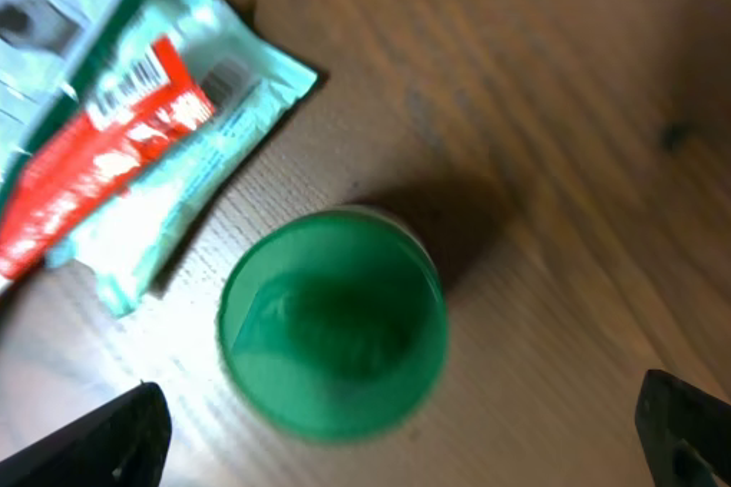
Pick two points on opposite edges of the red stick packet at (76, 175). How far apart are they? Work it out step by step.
True span ≈ 2.9 cm
Edge pixels: (49, 142), (100, 204)
Apparent span = sqrt((100 - 49)^2 + (204 - 142)^2) = 80 px
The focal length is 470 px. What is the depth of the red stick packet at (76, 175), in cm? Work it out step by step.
Depth = focal length * true span / apparent span = 470 * 2.9 / 80 = 17.0 cm
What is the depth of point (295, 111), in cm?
20.4
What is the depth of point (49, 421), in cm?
22.5
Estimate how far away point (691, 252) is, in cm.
20.7
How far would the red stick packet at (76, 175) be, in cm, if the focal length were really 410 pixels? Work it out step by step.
Depth = focal length * true span / apparent span = 410 * 2.9 / 80 = 14.9 cm
